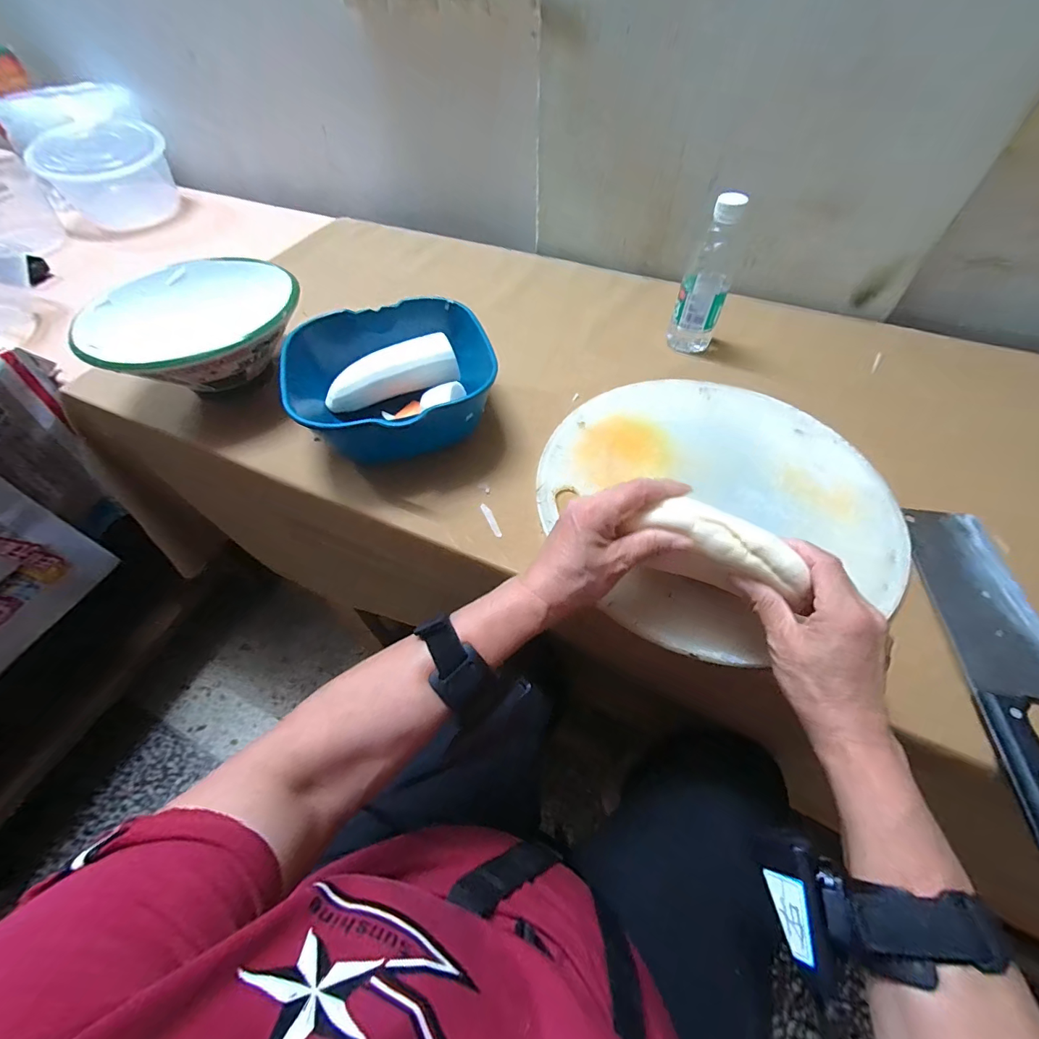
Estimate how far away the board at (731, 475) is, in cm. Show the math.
Opposite edges: (541, 526), (908, 529)
Real size: about 37.4 cm
Size in the image = sqrt((908 - 541)^2 + (529 - 526)^2) = 367 px
Focal length: about 440 px
Distance = focal length * real size / size in the image = 440 * 37.4 / 367 = 44.8 cm
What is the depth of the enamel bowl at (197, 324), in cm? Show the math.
Opposite edges: (82, 309), (275, 358)
Real size: about 24.3 cm
Size in the image = sqrt((275 - 82)^2 + (358 - 309)^2) = 199 px
Distance = focal length * real size / size in the image = 440 * 24.3 / 199 = 53.7 cm
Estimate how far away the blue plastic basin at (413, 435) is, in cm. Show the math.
Opposite edges: (278, 377), (496, 377)
Real size: about 25.1 cm
Size in the image = 496 - 278 = 218 px
Distance = focal length * real size / size in the image = 440 * 25.1 / 218 = 50.7 cm
